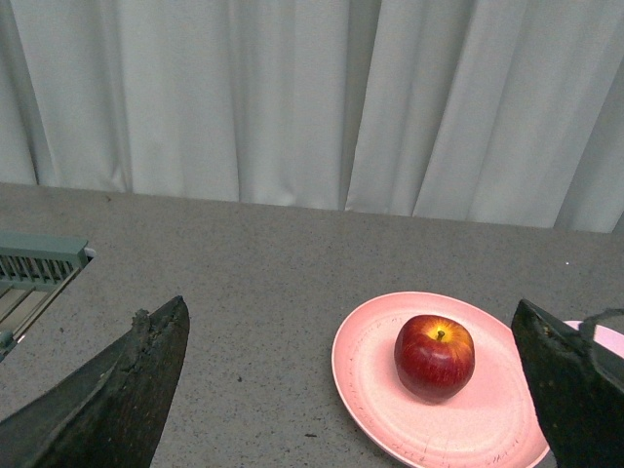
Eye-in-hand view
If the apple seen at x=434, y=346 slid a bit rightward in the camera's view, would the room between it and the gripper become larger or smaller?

Larger.

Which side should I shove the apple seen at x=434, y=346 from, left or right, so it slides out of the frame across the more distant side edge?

Right.

